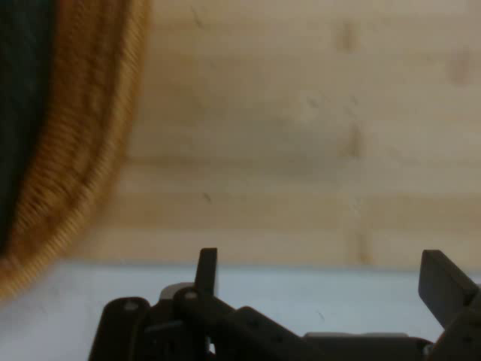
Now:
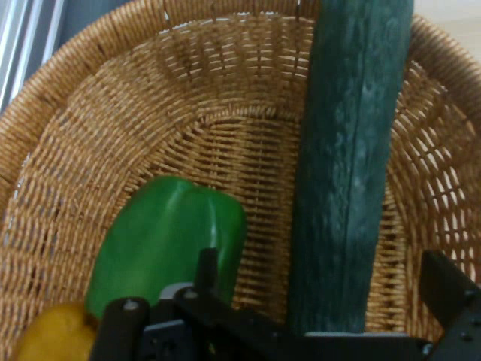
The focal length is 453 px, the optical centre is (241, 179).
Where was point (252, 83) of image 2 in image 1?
out of view
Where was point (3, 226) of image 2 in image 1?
out of view
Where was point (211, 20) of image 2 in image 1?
out of view
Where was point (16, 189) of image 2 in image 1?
out of view
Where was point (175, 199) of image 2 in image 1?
out of view
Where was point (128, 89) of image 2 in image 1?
out of view
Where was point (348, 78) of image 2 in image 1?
out of view
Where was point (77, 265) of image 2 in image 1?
out of view
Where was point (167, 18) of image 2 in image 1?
out of view
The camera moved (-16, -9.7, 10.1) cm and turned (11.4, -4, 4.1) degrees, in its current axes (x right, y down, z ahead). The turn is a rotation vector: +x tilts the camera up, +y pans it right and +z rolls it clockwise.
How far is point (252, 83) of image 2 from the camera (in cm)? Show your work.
Same point in image 1: out of view, so can't triangulate
Depth ≈ 28.2 cm
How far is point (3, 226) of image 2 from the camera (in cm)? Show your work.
Same point in image 1: out of view, so can't triangulate
Depth ≈ 24.2 cm
